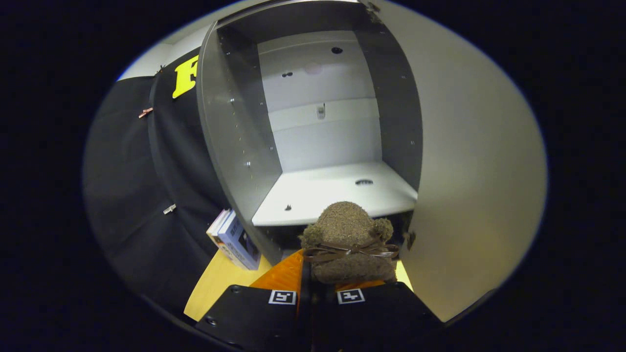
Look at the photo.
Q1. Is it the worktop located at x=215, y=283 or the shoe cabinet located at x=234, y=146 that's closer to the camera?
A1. The shoe cabinet.

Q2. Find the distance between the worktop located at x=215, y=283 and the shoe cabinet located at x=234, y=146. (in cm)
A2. About 62.9 cm.

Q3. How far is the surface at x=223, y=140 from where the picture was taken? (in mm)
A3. About 240 mm.

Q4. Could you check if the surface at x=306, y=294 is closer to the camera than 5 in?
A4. Yep.

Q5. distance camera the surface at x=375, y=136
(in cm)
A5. About 48.0 cm.

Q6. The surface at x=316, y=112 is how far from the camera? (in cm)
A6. About 45.5 cm.

